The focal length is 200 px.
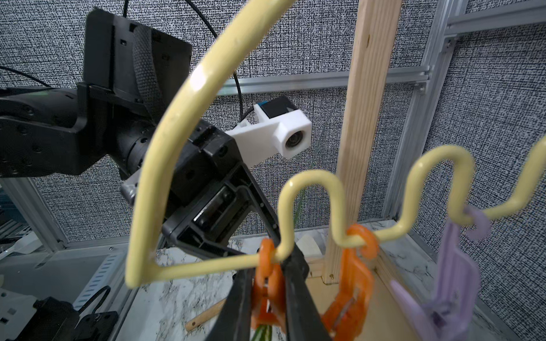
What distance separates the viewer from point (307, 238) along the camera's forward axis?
0.493 m

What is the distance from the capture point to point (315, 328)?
62 mm

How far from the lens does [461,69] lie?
42.4cm

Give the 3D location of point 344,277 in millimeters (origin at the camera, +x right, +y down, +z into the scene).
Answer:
(41, 57, 113)

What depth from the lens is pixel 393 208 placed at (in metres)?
0.610

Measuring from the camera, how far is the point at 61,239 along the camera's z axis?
0.570 metres

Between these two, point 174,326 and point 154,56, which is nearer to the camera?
point 154,56

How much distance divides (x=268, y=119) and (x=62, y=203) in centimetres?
69.7

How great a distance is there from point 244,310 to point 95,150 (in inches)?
7.03

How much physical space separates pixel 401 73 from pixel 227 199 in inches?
20.03

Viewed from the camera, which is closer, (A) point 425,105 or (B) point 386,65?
(B) point 386,65

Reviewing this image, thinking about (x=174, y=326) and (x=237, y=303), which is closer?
(x=237, y=303)

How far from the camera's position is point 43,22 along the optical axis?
1.205 ft

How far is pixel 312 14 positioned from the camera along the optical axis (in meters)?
0.415

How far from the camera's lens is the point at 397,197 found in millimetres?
589

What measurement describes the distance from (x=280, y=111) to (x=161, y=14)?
399mm

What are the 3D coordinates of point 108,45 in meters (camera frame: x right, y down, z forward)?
(-0.116, -0.082, 0.132)

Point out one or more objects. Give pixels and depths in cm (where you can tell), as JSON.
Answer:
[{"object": "clothes hanger", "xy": [196, 84]}, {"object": "orange clip", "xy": [266, 280], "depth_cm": 9.5}]
